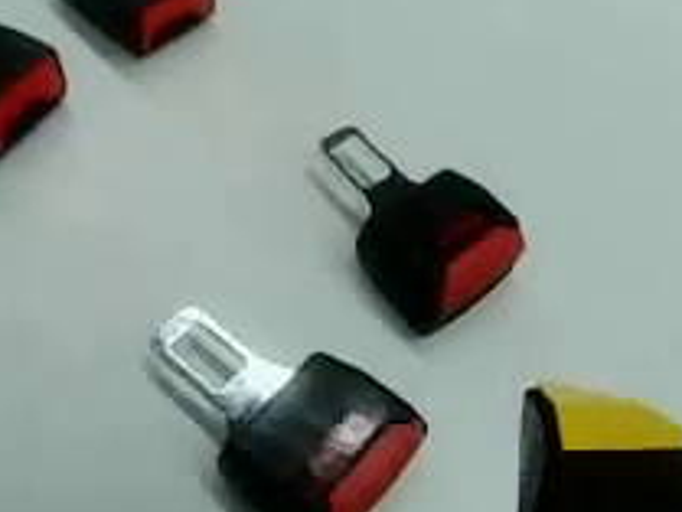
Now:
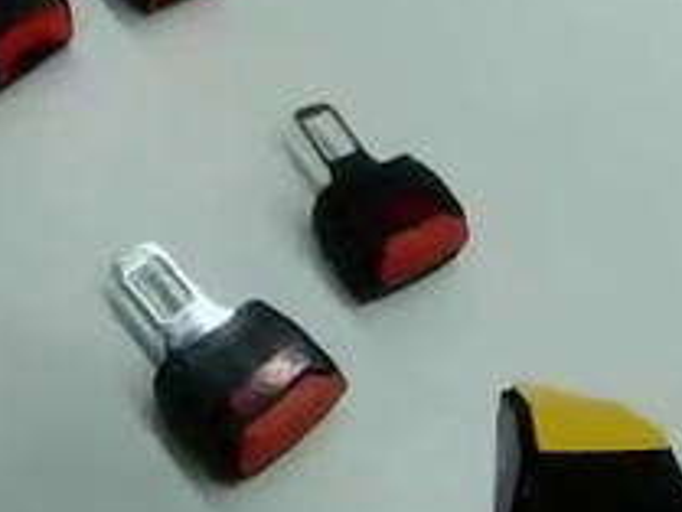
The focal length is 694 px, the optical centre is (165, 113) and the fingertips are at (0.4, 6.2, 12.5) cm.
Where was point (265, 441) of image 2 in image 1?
[352, 504]
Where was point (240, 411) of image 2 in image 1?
[322, 477]
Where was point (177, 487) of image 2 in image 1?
out of view
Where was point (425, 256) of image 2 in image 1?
[485, 274]
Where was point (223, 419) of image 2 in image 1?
[304, 488]
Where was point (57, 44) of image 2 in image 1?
[51, 102]
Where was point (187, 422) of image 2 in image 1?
[265, 496]
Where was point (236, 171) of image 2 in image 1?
[268, 211]
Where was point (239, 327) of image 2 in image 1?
[304, 386]
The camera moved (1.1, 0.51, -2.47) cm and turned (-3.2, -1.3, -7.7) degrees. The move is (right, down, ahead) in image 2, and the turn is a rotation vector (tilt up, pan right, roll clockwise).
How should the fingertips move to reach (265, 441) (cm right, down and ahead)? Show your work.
Same point in image 1: (352, 504)
Lens distortion: too large to triangulate
Depth by eye ~ 19.9 cm
Right of the camera ~ 3.2 cm
Down from the camera ~ 10.3 cm
From the fingertips = (right, down, depth) - fingertips = (3.2, 10.3, 19.9) - (0.4, 6.2, 12.5) = (2.8, 4.1, 7.4) cm
Is that point where the fingertips would close? no
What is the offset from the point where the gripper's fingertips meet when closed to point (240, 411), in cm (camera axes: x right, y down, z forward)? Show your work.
Same point in image 1: (322, 477)
Lens distortion: too large to triangulate
Depth by eye ~ 20.0 cm
Right of the camera ~ 2.3 cm
Down from the camera ~ 9.2 cm
From the fingertips = (right, down, depth) - fingertips = (2.3, 9.2, 20.0) - (0.4, 6.2, 12.5) = (1.9, 3.0, 7.5) cm
Is that point where the fingertips would close? no
